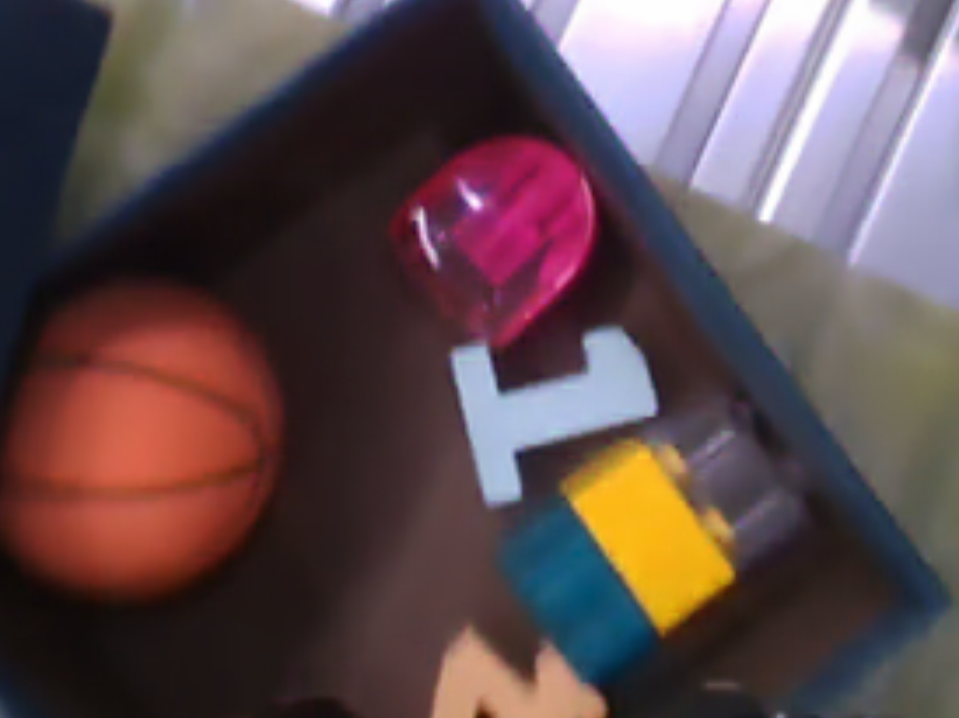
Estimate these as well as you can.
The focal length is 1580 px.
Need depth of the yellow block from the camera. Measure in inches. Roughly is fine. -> 13
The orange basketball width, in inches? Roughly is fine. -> 2
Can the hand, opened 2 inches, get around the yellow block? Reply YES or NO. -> YES
